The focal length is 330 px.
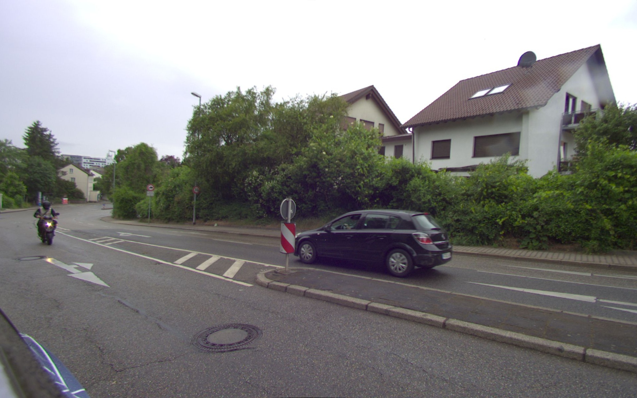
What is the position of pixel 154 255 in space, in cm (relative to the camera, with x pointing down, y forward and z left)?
(169, 998, 479)

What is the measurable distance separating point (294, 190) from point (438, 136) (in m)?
12.2

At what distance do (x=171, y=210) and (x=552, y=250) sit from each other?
2763 centimetres

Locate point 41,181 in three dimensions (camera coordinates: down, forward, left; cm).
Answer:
(-366, 7813, 6427)

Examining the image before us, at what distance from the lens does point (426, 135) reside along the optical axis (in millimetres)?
25271

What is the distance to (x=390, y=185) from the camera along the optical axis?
1670cm

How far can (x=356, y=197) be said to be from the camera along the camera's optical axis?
16533 mm

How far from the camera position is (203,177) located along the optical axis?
22.9 meters

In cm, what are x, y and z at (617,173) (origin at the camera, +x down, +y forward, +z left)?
(-74, 1047, -963)

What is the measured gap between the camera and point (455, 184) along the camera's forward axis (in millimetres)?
15165

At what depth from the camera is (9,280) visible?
6.65 meters

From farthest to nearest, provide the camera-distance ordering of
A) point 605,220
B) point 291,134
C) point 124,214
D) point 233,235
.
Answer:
point 124,214 > point 291,134 > point 233,235 > point 605,220

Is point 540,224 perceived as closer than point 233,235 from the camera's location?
Yes

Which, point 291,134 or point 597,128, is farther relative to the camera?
point 291,134

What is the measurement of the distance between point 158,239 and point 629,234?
1773cm

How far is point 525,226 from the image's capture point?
1171cm

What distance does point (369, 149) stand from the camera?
1662 centimetres

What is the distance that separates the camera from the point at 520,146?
19.6 m

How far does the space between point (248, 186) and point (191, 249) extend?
10358mm

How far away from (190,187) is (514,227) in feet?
75.5

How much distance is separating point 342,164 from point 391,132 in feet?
66.4

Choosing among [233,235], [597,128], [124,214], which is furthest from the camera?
[124,214]

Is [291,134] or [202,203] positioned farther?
[202,203]
